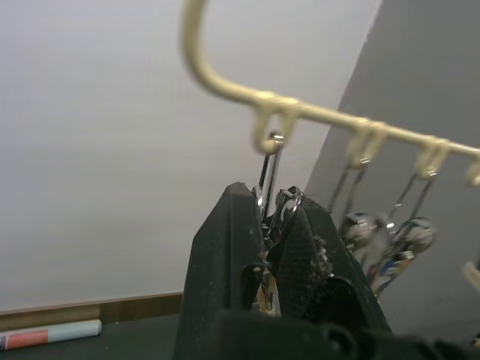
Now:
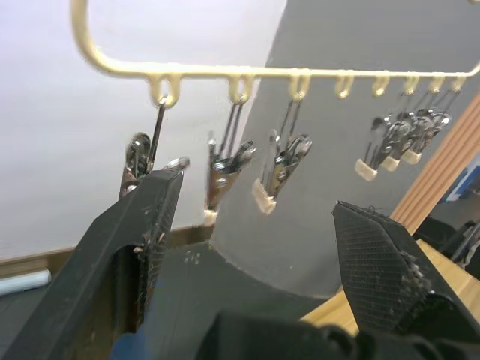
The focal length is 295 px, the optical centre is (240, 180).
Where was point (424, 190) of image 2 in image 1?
out of view
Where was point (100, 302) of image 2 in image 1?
on the gripper
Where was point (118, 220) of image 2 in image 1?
on the gripper
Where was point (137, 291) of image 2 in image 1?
on the gripper
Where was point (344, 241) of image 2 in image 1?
on the gripper
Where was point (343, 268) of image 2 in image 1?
on the gripper
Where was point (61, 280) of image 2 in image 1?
on the gripper
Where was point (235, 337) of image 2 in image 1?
on the gripper
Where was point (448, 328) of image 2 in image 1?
on the gripper
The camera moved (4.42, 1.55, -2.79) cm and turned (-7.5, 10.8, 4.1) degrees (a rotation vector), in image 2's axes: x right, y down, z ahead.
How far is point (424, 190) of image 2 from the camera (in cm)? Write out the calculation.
Match in image 1: out of view, so can't triangulate
Depth by eye ≈ 49.7 cm
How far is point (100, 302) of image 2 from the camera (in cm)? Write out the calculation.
Match in image 1: it moves with the camera, so can't triangulate
Depth by eye ≈ 6.2 cm
